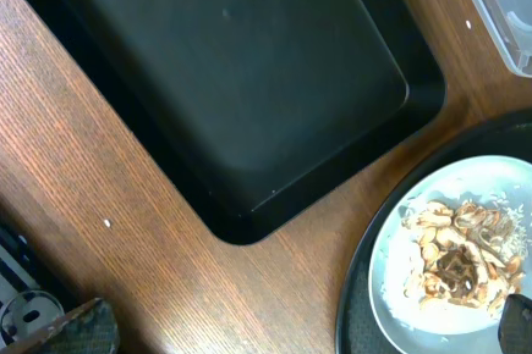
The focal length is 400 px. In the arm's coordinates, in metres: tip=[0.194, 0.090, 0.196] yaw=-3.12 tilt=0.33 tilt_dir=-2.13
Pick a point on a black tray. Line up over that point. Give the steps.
Black tray: at (254, 59)
Going straight down, the gripper lands at: (259, 171)
Gap right in the image ~ -0.002 m
Gap up in the image ~ 0.081 m
Image right, in the arm's axes = (cos(yaw), sin(yaw)) = (cos(-3.12), sin(-3.12)) = (-1.000, -0.022)
Image up, in the arm's axes = (-sin(yaw), cos(yaw)) = (0.022, -1.000)
Move = gap right * image right + gap up * image up = -0.002 * (-1.000, -0.022) + 0.081 * (0.022, -1.000) = (0.004, -0.081) m
Target = tip + move = (0.194, 0.090) + (0.004, -0.081) = (0.198, 0.009) m
Length of the move = sqrt(0.004**2 + (-0.081)**2) = 0.081 m
Already lined up (within 0.02 m)? 0.081 >= 0.02, so no
